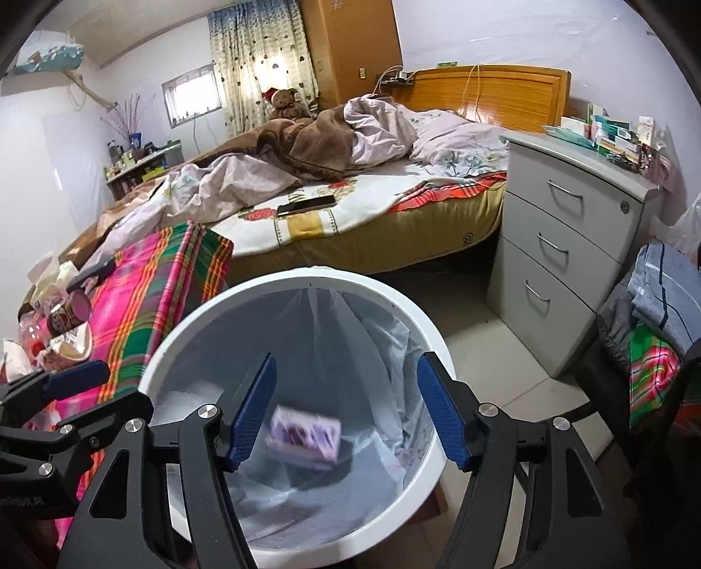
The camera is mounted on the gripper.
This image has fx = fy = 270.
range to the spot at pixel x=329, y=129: 816 mm.
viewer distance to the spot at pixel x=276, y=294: 252 mm.
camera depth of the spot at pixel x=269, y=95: 1968 mm.
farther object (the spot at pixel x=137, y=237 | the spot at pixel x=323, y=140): The spot at pixel x=323, y=140.
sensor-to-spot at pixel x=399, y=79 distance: 1309 mm.
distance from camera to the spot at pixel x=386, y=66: 1445 mm.
